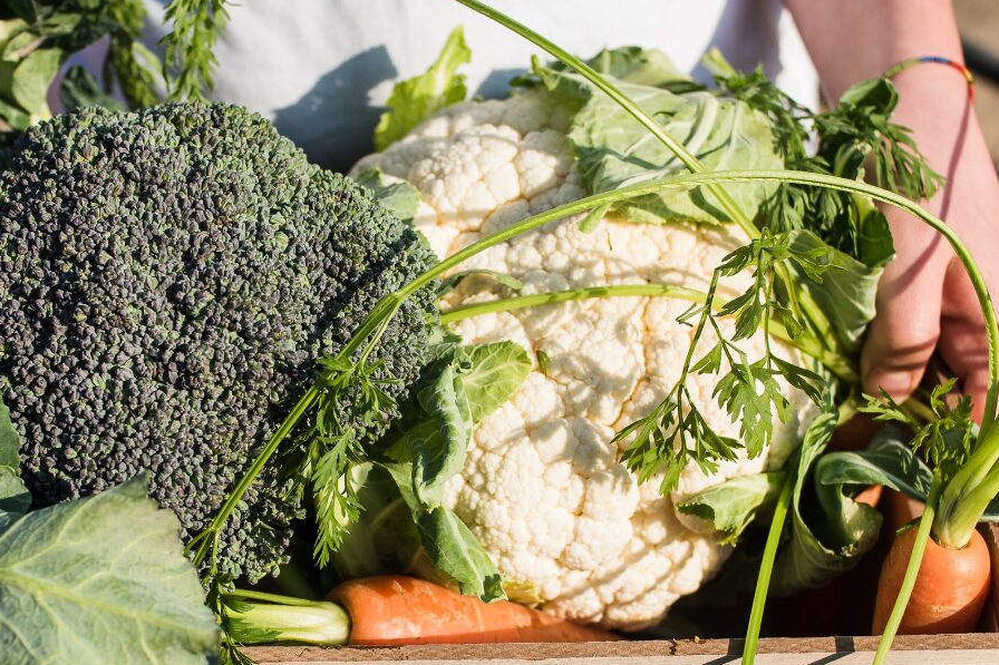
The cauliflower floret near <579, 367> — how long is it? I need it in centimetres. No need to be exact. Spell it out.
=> nineteen centimetres
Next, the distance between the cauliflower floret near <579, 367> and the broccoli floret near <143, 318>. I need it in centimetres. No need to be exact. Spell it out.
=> fifteen centimetres
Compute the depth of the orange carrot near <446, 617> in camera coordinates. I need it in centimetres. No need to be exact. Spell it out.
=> fifty-five centimetres
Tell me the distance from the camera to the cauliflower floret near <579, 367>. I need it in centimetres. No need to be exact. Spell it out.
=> fifty-six centimetres
